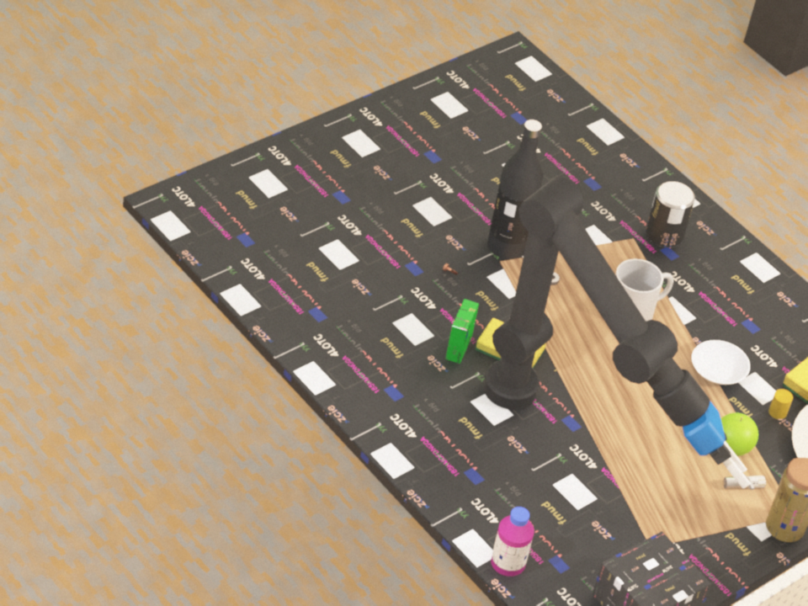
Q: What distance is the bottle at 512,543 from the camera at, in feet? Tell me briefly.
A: Its depth is about 12.2 ft.
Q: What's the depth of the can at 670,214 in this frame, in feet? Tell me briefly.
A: Somewhere near 14.1 ft.
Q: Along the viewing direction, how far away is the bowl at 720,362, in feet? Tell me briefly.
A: Maybe 13.7 ft.
